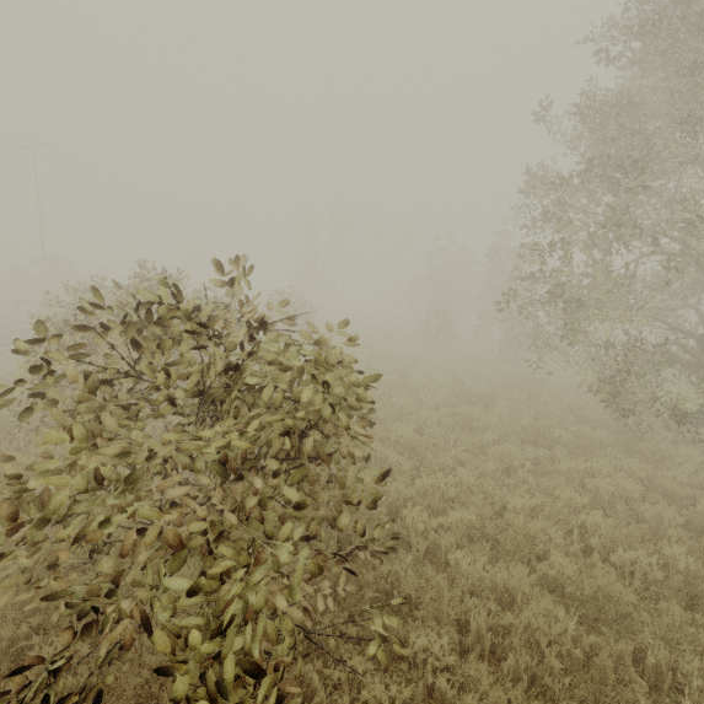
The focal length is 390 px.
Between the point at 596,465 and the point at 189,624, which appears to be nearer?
the point at 189,624

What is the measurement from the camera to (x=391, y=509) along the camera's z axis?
21.6 feet

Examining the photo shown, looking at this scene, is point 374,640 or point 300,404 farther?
point 374,640

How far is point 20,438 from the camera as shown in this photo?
752 centimetres

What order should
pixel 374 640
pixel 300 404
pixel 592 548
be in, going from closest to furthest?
pixel 300 404, pixel 374 640, pixel 592 548

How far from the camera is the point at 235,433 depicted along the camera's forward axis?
2.64 meters

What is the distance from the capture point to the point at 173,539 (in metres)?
2.24

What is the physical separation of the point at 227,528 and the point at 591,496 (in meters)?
6.98

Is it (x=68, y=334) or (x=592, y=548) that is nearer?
(x=592, y=548)

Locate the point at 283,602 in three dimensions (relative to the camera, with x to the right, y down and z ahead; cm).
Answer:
(-40, 146, 236)

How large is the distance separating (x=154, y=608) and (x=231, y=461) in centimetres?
102

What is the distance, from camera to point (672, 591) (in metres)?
4.88

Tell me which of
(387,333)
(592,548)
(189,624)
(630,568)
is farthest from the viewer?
(387,333)

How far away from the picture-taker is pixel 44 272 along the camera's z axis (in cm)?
3253

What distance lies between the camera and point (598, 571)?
495 centimetres

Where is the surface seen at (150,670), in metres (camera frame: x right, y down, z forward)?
(-1.91, 3.02, 3.90)

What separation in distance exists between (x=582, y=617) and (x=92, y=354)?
922 cm

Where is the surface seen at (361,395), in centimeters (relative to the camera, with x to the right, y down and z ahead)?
(8, 33, 310)

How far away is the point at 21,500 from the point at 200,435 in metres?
1.17

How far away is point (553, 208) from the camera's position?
32.6ft

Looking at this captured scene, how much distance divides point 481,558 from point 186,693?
4301 millimetres
